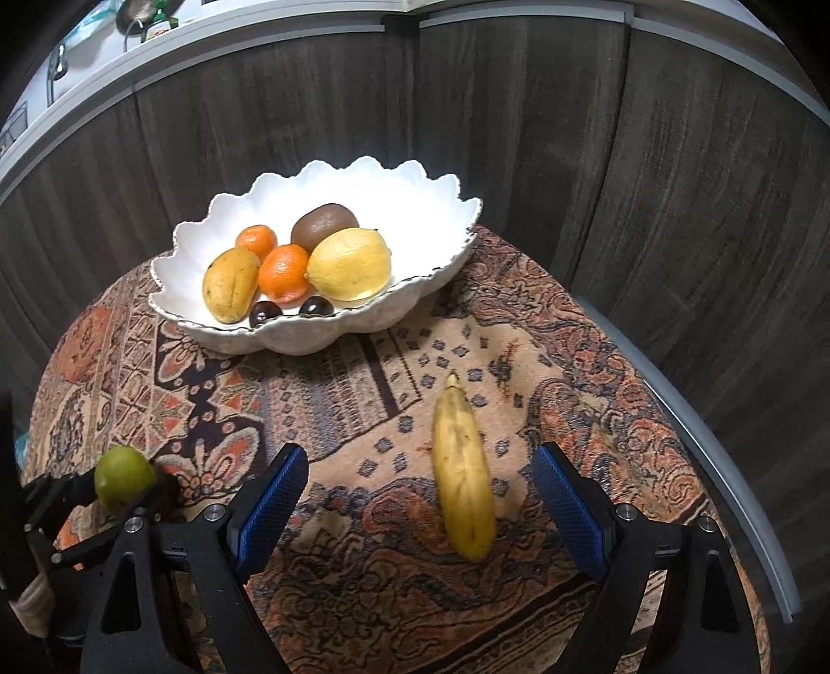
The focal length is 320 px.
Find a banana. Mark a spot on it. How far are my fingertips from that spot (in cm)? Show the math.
Where the fingertips would meet: at (422, 445), depth: about 12.9 cm
Banana: at (459, 462), depth: about 14.1 cm
Ahead = object depth - fingertip depth = 14.1 - 12.9 = 1.2 cm
Right of the fingertips: about 1.7 cm
Down from the fingertips: about 1.2 cm
Distance = sqrt(ahead^2 + right^2 + down^2) = sqrt(1.2^2 + 1.7^2 + 1.2^2) = 2.4 cm
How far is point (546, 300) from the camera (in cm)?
23.9
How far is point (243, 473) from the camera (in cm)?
16.1
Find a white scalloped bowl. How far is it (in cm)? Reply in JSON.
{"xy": [422, 219], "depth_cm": 28.6}
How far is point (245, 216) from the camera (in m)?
0.29
